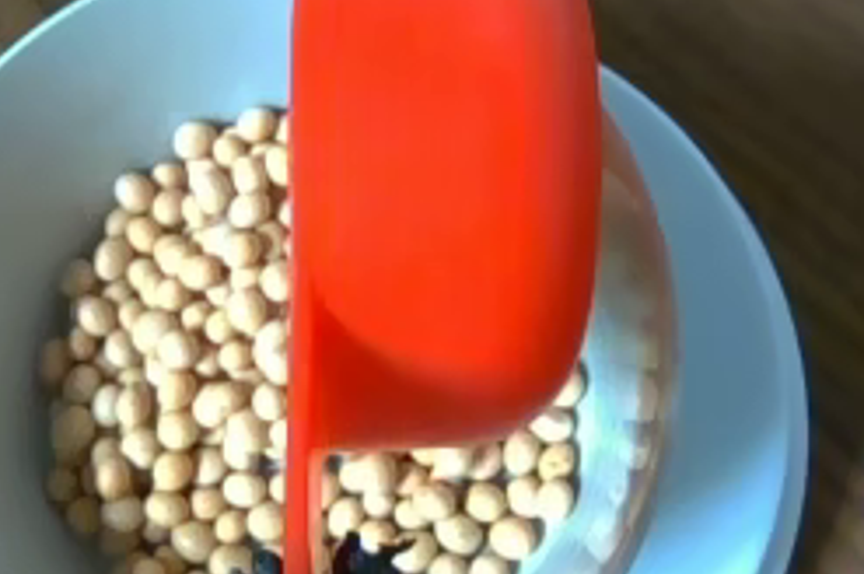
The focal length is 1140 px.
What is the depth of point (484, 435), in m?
0.115
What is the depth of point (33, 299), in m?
0.198
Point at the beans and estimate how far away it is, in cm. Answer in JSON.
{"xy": [176, 355], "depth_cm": 18.7}
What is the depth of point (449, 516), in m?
0.175
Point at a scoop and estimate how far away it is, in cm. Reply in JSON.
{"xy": [445, 166], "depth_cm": 10.1}
